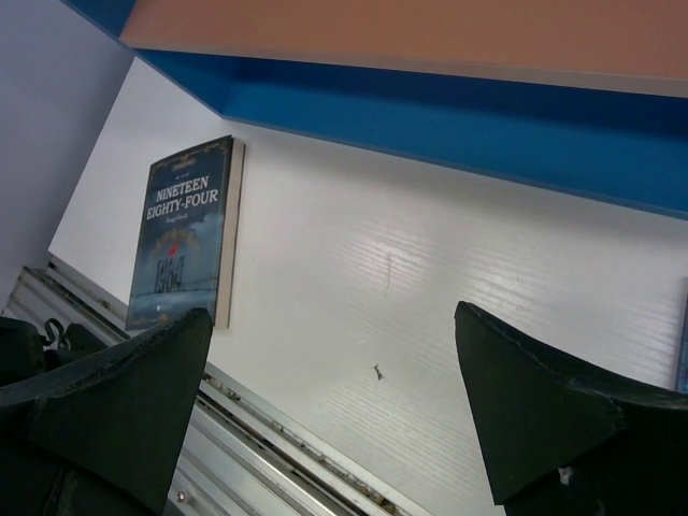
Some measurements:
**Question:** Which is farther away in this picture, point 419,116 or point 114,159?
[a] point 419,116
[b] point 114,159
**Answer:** b

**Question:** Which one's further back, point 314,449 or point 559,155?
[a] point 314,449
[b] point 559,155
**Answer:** a

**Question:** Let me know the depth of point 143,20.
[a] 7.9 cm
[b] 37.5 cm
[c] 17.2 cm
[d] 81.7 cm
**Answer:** b

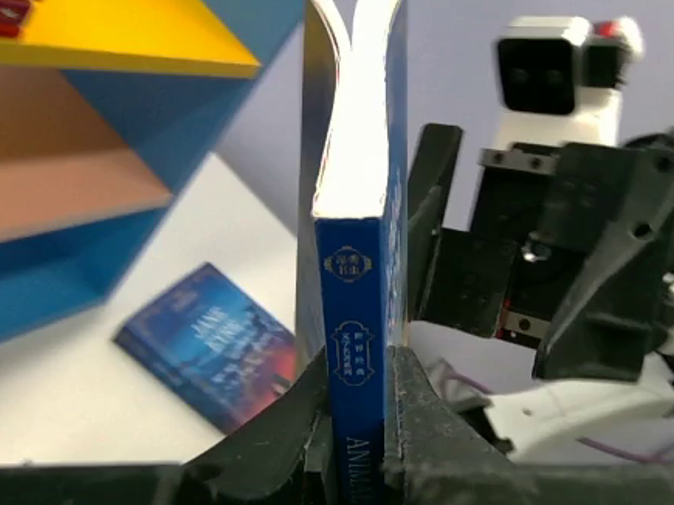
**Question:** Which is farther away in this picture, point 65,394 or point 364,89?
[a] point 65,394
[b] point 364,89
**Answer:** a

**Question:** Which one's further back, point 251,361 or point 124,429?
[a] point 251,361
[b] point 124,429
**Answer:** a

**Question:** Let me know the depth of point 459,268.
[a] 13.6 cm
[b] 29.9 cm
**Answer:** b

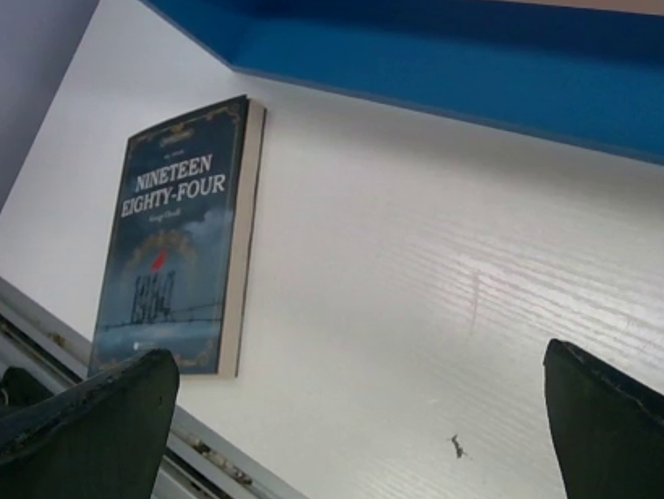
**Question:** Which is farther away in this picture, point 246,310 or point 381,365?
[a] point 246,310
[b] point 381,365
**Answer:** a

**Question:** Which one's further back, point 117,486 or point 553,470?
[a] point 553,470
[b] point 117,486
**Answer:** a

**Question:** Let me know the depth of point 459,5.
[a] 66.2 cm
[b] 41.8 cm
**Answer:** b

